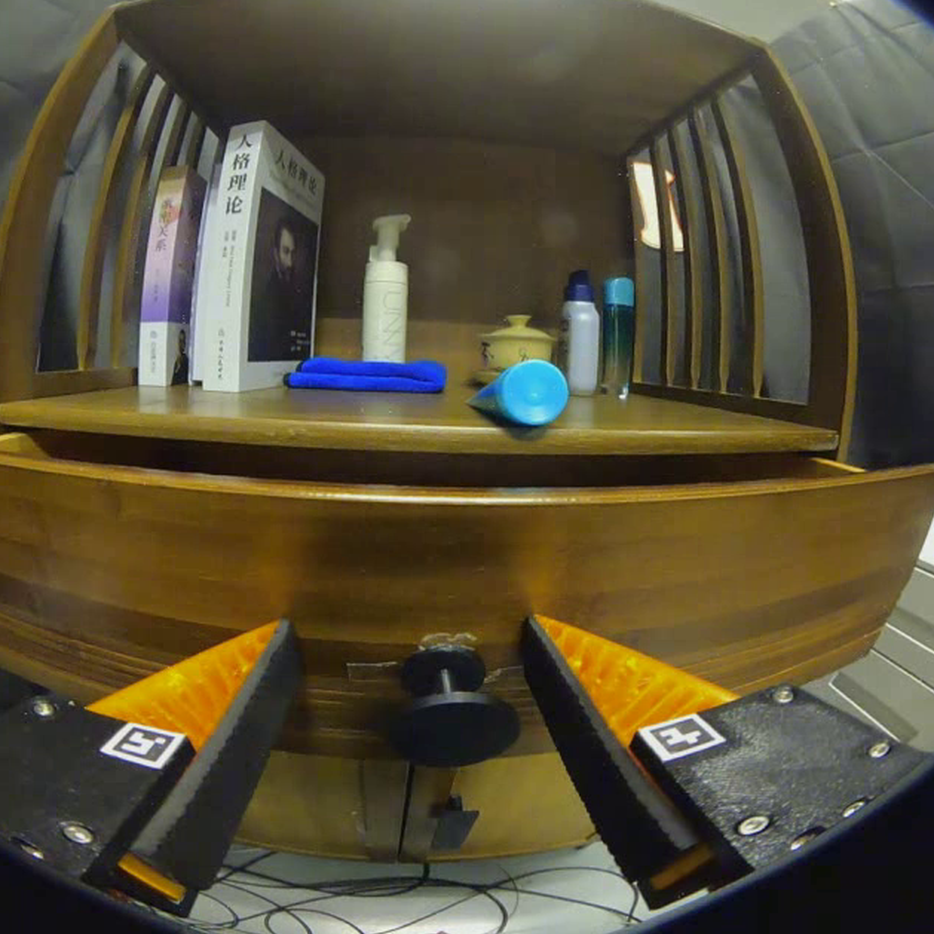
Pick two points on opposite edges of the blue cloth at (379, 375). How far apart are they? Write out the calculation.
True span ≈ 13.6 cm
Endpoints: (293, 372), (446, 378)
Apparent span = sqrt((446 - 293)^2 + (378 - 372)^2) = 153 px
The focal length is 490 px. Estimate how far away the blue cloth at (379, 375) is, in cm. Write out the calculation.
Distance = focal length * true span / apparent span = 490 * 13.6 / 153 = 43.6 cm
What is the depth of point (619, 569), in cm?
13.9
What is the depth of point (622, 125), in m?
0.428
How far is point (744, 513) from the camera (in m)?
0.137
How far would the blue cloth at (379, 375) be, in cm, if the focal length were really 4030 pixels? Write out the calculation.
Distance = focal length * true span / apparent span = 4030 * 13.6 / 153 = 358.2 cm
